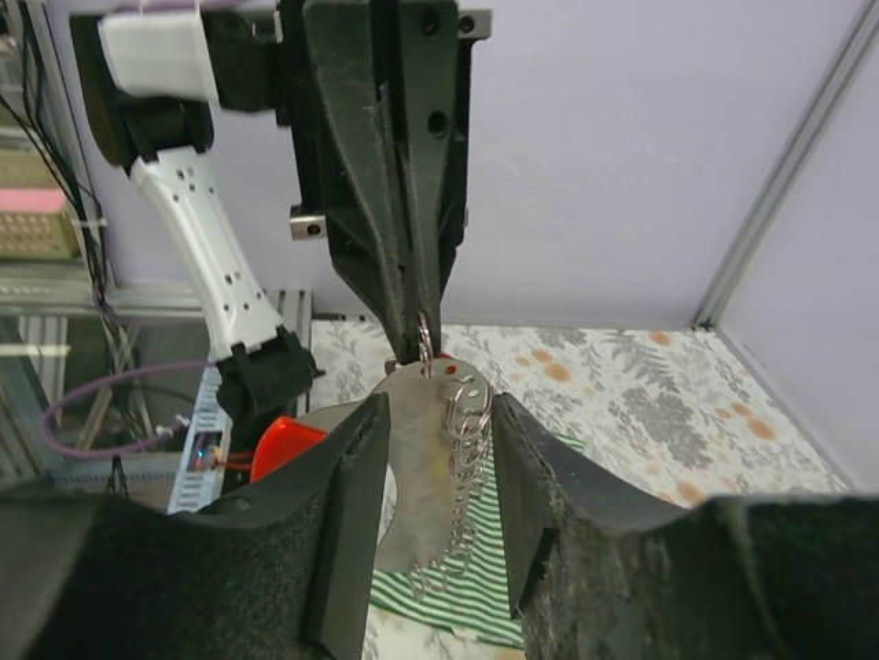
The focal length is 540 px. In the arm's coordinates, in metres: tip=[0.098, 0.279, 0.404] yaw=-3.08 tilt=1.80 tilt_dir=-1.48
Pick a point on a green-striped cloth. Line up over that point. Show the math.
Green-striped cloth: pixel (474, 604)
Spot straight below the gripper: (425, 486)
Gap right in the picture ≈ 0.084 m
Gap up in the picture ≈ 0.141 m, after correcting for the viewing angle (in raw pixels, the point is below the landing spot)
Picture right, in the arm's axes = (cos(yaw), sin(yaw)) = (cos(-3.08), sin(-3.08)) = (-0.998, -0.062)
Picture up, in the arm's axes = (-sin(yaw), cos(yaw)) = (0.062, -0.998)
Move = gap right × picture right + gap up × picture up = 0.084 × (-0.998, -0.062) + 0.141 × (0.062, -0.998) = (-0.075, -0.146) m
New position = tip + move = (0.098, 0.279) + (-0.075, -0.146) = (0.023, 0.133) m
Distance to move = √((-0.075)² + (-0.146)²) = 0.164 m
Lined up to begin with (within 0.02 m)? 0.164 ≥ 0.02, so no
